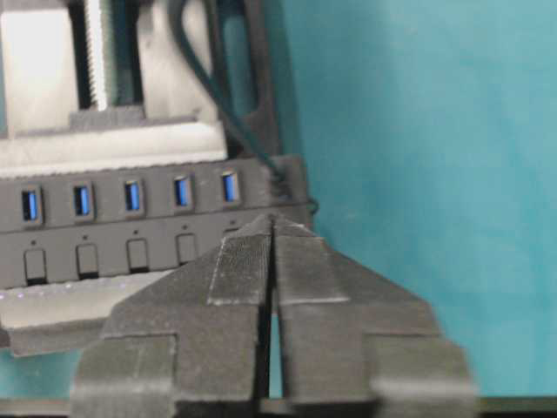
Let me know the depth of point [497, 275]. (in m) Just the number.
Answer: 0.313
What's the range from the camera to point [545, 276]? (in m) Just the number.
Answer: 0.316
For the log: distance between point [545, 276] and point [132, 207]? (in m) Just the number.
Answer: 0.227
